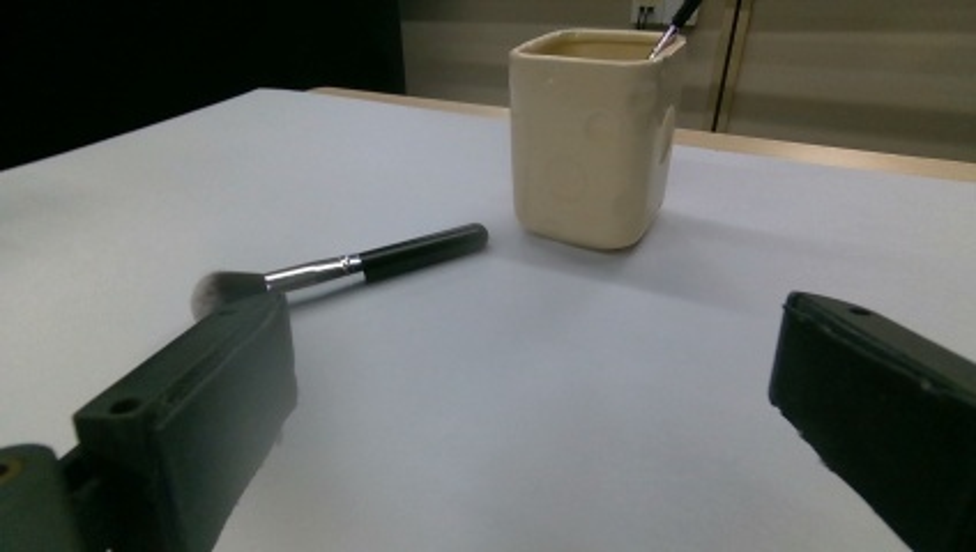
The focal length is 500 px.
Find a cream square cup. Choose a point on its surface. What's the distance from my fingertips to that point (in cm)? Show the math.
Where the fingertips would meet: at (526, 304), depth ≈ 11.2 cm
Cream square cup: at (595, 95), depth ≈ 24.3 cm
Forward = object depth - fingertip depth = 24.3 - 11.2 = 13.1 cm
Right of the fingertips ≈ 4.4 cm
Down from the fingertips ≈ -9.4 cm
Distance = √(forward² + right² + down²) = √(13.1² + 4.4² + (-9.4)²) = 16.7 cm
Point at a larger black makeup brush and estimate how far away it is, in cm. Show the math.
Pixel: (415, 254)
Edge pixels: (192, 298), (487, 236)
Size in the image = √((487 - 192)² + (298 - 236)²) = 301 px
True size ≈ 16.0 cm
Distance from the camera = focal length · true size / size in the image = 500 · 16.0 / 301 = 26.6 cm
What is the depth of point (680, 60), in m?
0.26
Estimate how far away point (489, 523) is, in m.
0.17
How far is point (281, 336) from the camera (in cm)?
8.5
